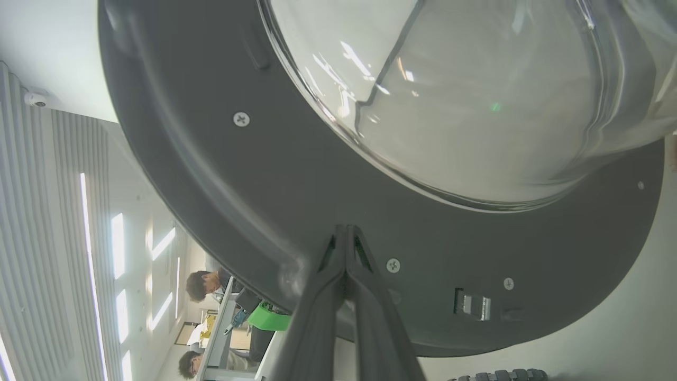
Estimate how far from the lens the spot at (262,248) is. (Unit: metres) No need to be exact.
0.10 m

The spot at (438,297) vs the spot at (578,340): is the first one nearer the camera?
yes

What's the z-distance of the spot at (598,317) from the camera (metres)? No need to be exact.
0.40 m

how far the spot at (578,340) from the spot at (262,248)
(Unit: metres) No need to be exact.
0.59 m

